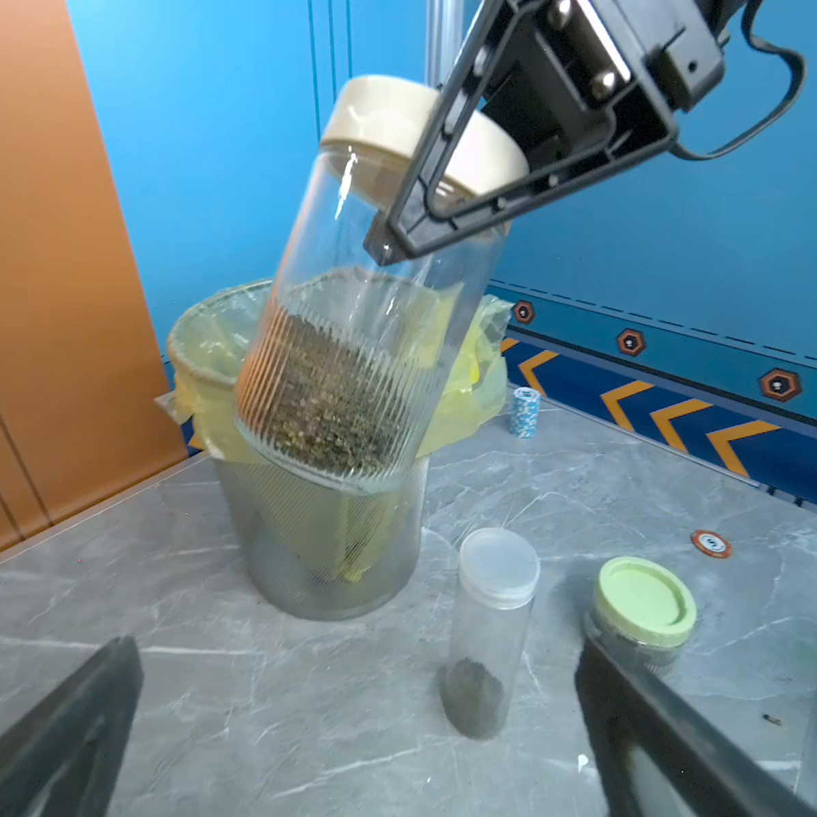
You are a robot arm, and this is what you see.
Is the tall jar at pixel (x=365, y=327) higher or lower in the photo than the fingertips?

higher

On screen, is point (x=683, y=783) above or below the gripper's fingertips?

below

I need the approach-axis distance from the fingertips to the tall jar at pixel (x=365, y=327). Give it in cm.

roughly 8.1 cm

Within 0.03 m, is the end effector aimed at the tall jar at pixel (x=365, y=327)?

no

